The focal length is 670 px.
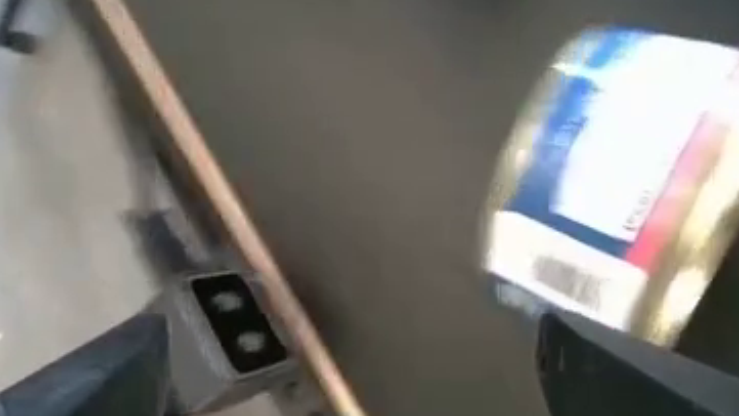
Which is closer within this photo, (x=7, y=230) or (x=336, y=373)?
(x=336, y=373)

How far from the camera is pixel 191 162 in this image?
30.2 cm

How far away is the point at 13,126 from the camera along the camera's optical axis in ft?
4.757

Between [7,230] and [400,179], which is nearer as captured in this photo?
[400,179]

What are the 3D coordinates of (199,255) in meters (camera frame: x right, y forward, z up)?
(-0.078, 0.294, -0.021)

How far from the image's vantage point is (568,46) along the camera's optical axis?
0.774 ft

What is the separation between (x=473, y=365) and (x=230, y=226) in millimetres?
121

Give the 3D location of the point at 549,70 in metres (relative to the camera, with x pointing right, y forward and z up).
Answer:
(0.061, 0.238, 0.047)

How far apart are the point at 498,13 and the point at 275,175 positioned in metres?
0.110

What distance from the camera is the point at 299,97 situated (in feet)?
0.916

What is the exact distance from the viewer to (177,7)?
309mm

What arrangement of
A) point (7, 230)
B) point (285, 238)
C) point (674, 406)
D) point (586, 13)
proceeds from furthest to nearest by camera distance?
point (7, 230), point (285, 238), point (586, 13), point (674, 406)

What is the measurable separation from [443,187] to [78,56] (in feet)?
0.682

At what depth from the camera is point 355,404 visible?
26.3cm

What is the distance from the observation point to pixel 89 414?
7.0cm

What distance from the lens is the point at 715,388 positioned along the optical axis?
79 mm

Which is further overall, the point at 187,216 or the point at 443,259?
the point at 187,216

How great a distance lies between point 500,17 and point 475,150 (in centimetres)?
4.8

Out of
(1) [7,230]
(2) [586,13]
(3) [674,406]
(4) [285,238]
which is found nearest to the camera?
(3) [674,406]

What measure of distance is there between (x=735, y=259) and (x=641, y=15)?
0.272ft

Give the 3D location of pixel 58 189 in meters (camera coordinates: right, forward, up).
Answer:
(-0.679, 1.377, 0.041)

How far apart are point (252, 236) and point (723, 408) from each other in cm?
23.1

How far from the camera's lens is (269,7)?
0.287 meters
